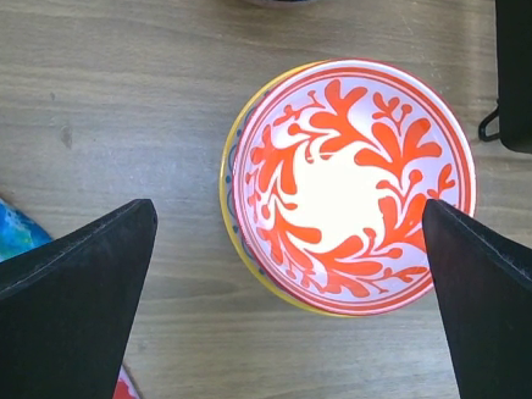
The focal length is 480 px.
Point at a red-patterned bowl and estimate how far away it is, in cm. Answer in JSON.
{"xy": [347, 148], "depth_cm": 25.9}
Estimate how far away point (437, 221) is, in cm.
13.6
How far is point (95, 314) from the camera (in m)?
0.109
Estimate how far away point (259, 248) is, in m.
0.205
